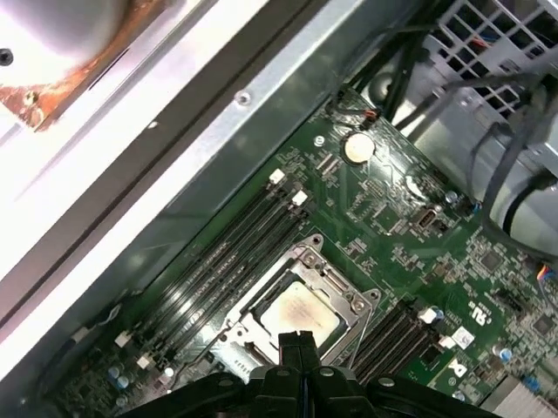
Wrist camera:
**Question:** Find the distance between the point at (108, 150) and the camera. Measure in cm. No need to be exact.
**Answer:** About 26cm

**Question:** Distance of the point at (94, 153) from the lens? Measure in cm. No need to be exact.
**Answer:** About 26cm

**Question:** Which of the point at (137, 165) and the point at (203, 279) is at the front, depth-wise?
**Answer:** The point at (137, 165)

